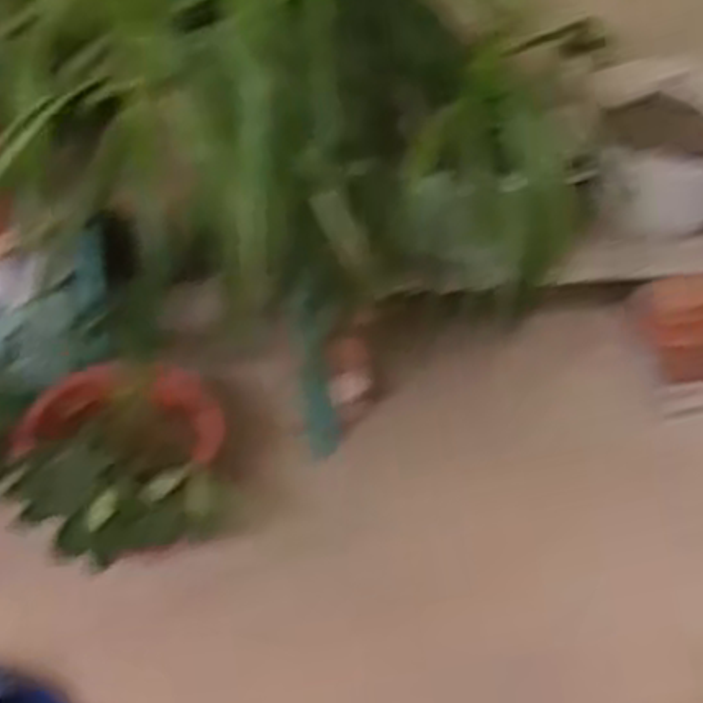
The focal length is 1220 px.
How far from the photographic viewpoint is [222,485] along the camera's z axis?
1.686 meters

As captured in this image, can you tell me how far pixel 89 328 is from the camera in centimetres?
162.4

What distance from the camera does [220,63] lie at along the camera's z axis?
4.245 ft

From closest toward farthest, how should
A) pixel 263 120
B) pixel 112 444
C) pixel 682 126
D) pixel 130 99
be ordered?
1. pixel 263 120
2. pixel 130 99
3. pixel 112 444
4. pixel 682 126

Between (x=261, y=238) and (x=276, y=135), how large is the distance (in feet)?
0.391

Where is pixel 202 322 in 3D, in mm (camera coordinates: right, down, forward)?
(-196, -38, 1625)

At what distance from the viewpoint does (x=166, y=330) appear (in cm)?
161.2

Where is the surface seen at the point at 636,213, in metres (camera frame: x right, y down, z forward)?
(0.401, -0.193, 1.717)

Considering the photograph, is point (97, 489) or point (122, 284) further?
point (122, 284)

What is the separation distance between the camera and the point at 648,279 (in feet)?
5.896

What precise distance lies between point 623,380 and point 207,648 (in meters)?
0.750

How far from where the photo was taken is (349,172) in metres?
1.353

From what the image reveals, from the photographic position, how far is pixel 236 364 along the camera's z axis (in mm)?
1655

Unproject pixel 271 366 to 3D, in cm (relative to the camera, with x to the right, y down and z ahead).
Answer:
(-10.9, 2.1, 167.8)

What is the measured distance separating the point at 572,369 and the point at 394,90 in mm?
532

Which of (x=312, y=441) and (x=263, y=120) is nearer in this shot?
(x=263, y=120)

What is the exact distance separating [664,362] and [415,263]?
1.582 ft

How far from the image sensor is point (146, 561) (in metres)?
1.604

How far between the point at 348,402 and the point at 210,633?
1.394 ft

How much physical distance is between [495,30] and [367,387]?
530 millimetres

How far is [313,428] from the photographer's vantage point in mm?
1741

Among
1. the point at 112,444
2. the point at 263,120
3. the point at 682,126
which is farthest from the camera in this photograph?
the point at 682,126

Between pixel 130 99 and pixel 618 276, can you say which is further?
pixel 618 276
